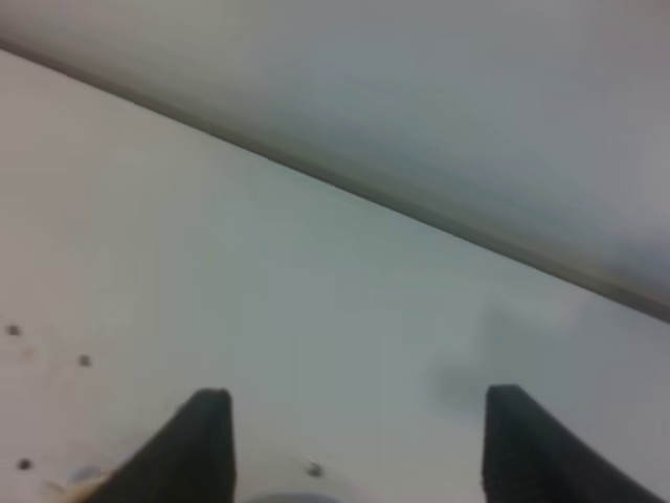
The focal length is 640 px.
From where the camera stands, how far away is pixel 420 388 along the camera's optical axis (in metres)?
0.430

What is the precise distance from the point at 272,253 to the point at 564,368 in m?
0.220

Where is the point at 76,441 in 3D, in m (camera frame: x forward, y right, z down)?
(0.404, -0.163, 0.118)

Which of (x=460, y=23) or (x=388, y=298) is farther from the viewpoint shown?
(x=388, y=298)

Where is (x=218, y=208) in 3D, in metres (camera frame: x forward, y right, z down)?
(0.486, -0.091, -0.035)

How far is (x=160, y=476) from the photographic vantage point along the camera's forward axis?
0.281ft

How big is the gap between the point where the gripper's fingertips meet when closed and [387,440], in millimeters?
308

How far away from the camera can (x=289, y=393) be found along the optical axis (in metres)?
0.423

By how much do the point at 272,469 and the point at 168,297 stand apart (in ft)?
0.460

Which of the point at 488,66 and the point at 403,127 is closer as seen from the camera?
the point at 488,66

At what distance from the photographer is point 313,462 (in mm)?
405

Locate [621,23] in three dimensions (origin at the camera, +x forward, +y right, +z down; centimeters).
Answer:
(33.8, 14.9, -12.1)

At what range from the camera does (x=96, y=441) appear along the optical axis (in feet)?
1.327

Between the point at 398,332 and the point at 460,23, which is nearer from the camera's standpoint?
the point at 460,23

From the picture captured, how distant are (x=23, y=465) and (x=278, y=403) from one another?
0.160 meters

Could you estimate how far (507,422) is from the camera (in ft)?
0.337

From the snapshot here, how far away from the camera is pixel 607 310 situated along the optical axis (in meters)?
0.460

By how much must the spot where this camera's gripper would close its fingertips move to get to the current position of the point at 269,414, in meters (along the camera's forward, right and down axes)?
(0.295, -0.046, 0.075)

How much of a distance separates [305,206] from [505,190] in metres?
0.155

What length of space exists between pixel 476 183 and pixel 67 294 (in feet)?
1.027

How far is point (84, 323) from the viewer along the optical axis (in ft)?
1.442

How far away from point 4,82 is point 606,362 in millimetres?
520

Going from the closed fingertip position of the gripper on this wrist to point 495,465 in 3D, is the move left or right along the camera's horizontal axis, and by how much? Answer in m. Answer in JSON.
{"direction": "right", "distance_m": 0.025}

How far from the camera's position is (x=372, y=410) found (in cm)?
42.2

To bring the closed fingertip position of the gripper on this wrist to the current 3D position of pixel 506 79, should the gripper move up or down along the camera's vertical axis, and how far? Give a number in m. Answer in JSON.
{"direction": "up", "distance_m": 0.138}
